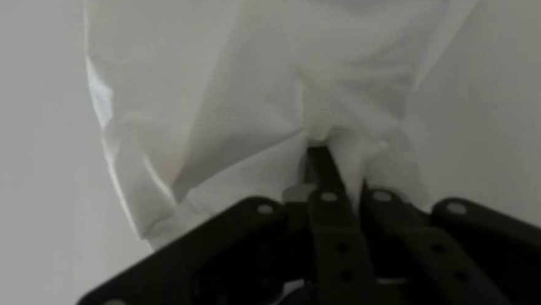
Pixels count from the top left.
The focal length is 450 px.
depth to point [533, 25]	0.152 m
the pale wall at [531, 109] range from camera	0.153 m
line length the pale wall at [531, 109] to the white tissue at [241, 52]	0.100 m
the white tissue at [241, 52] distance to camera	0.169 m
camera depth of point [370, 291]	0.086 m
lens-to-point [48, 39] distance	0.242 m
